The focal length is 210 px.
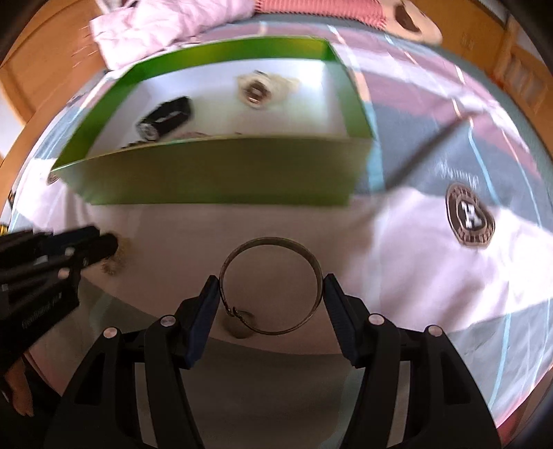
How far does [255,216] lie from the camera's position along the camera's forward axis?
6.52 inches

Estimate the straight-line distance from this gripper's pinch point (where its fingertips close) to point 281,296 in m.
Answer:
0.017

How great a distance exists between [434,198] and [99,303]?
13.26 inches

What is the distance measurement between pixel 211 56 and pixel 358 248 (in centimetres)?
28.9

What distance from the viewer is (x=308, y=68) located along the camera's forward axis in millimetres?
226

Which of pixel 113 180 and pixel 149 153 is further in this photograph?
pixel 113 180

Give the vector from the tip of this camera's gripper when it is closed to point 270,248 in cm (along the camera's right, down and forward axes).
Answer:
(-0.3, -1.9, 2.6)

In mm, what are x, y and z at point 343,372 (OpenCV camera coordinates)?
(48, 101, 115)

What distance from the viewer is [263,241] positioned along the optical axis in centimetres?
15.5

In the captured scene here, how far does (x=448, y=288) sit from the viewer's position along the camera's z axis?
0.430 ft

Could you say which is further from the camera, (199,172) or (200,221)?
(200,221)

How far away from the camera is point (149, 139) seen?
20.7 centimetres

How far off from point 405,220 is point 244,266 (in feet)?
0.457

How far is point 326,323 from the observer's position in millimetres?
131

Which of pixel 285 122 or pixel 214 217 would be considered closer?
pixel 214 217

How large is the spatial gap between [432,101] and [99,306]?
53.6 cm

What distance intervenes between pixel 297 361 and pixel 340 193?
121 millimetres

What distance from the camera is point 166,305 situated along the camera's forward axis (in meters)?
0.139

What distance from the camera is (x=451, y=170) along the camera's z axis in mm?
181

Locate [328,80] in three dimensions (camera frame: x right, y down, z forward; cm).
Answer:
(6.5, -16.7, 20.0)

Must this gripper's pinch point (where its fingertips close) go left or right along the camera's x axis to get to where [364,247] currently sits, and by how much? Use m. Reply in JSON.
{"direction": "right", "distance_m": 0.069}

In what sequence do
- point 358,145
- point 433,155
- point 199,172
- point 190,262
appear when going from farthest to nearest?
point 433,155
point 190,262
point 199,172
point 358,145

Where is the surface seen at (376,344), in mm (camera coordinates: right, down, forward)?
(37, 42, 61)

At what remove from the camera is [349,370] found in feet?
0.378

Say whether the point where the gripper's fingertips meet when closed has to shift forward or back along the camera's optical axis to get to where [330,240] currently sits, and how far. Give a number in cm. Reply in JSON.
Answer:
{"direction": "forward", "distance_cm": 2.6}

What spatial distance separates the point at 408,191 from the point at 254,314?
0.520 feet

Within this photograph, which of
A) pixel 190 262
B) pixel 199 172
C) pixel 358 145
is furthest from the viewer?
pixel 190 262
